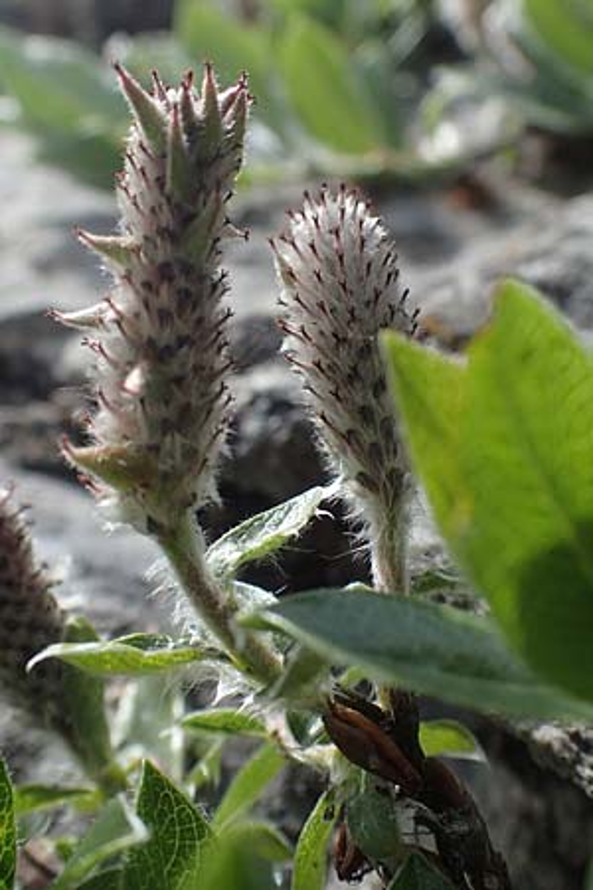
Given the hairy plant stem at (214, 602) and the spot at pixel (518, 329), return the one closer to the camera.
spot at pixel (518, 329)

Report the depth value at the green foliage at (127, 655). In mm, please. Number only.
188

What's the camera depth reading for the spot at pixel (422, 614)? In mm, please. Number only.
165

what is distance between the green foliage at (127, 655) and the hairy plant stem at (214, 602)
In mm, please. Number only.
9

Estimate the distance that separates the spot at pixel (192, 291) and the spot at pixel (327, 252). In mm, please. Number only.
17

From this vantage point, how far off is the spot at pixel (327, 252)? In mm, please. Number only.
188

